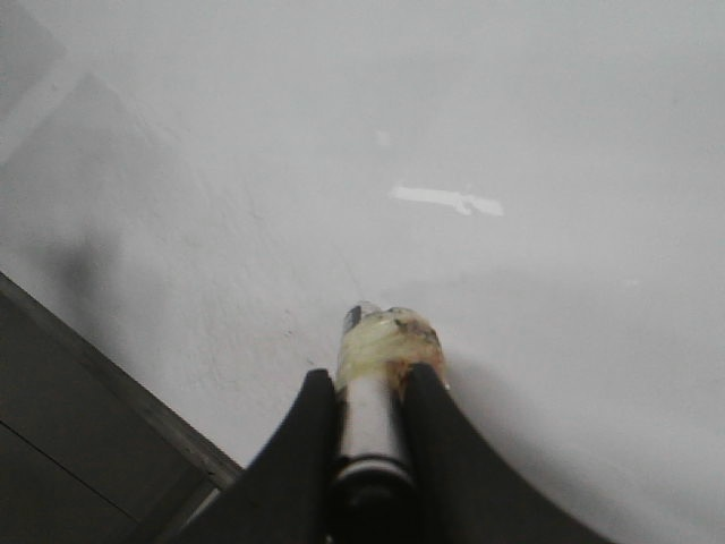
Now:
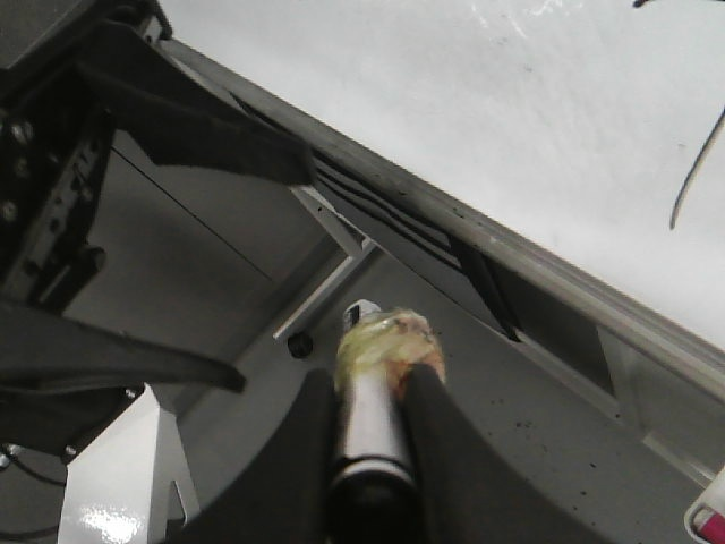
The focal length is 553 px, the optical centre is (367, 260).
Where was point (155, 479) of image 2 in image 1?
out of view
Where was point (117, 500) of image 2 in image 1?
out of view
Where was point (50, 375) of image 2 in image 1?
moved
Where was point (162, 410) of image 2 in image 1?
out of view
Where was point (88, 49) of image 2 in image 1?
out of view
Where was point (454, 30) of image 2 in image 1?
[249, 316]
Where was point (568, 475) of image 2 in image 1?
out of view
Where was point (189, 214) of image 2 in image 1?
[29, 450]
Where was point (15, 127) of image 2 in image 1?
out of view
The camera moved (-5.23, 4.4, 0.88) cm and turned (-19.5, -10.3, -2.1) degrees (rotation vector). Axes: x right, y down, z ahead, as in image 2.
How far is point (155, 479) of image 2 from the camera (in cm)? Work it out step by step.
In image 1: out of view, so can't triangulate
Depth by eye ≈ 45.9 cm
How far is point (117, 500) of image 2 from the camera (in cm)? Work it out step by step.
In image 1: out of view, so can't triangulate
Depth by eye ≈ 45.7 cm
